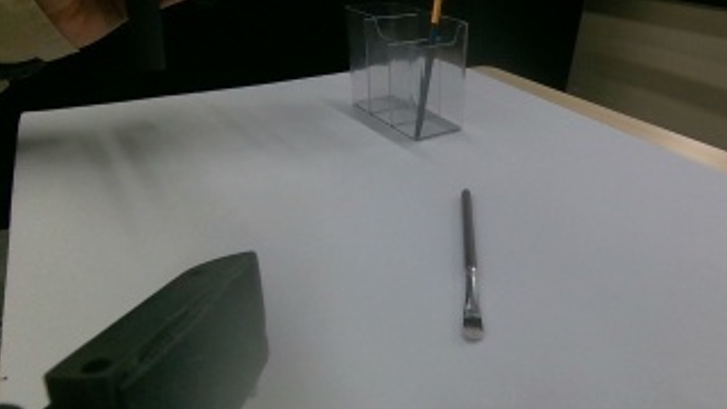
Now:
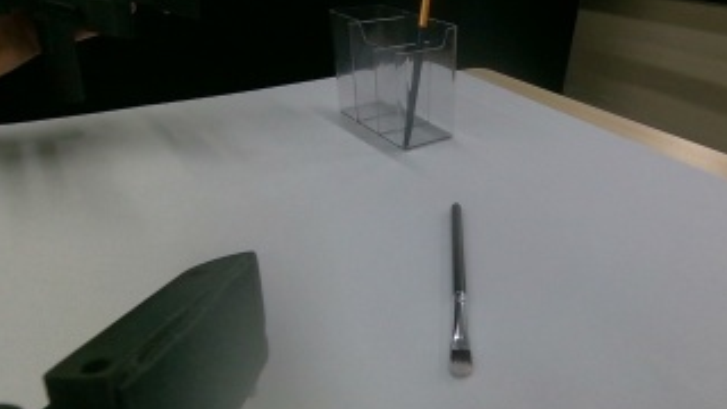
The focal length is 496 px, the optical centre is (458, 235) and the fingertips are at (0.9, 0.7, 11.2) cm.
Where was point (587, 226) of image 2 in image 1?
[590, 213]
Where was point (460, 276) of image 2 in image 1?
[471, 257]
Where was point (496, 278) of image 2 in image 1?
[504, 267]
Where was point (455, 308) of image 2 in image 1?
[467, 283]
